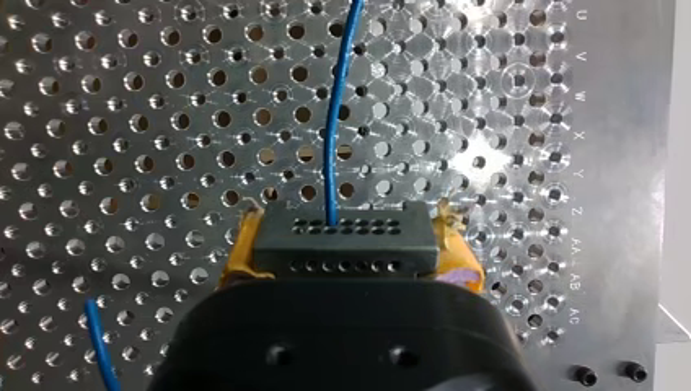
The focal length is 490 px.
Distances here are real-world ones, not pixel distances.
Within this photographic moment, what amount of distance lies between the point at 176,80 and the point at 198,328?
0.656ft

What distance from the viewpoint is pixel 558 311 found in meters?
0.288

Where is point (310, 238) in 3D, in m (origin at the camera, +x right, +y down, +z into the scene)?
(-0.008, 0.007, 0.112)

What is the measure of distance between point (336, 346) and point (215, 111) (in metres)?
0.199

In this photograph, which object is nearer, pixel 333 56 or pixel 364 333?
pixel 364 333

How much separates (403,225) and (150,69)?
0.185 metres

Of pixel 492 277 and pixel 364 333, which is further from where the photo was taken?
pixel 492 277

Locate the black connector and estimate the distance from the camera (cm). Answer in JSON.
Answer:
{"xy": [343, 237], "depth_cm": 11.2}

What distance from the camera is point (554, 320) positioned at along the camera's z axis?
0.288m

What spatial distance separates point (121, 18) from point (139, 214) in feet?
0.321

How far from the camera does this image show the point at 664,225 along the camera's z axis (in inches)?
11.43

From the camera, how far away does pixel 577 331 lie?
0.951 feet

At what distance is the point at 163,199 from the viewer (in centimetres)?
25.7

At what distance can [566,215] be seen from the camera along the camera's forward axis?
27.8cm

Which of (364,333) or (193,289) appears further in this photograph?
(193,289)

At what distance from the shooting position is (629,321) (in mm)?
289

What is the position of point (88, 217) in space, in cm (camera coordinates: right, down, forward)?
(-13.4, 0.4, 25.5)

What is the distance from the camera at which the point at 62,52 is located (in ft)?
0.791
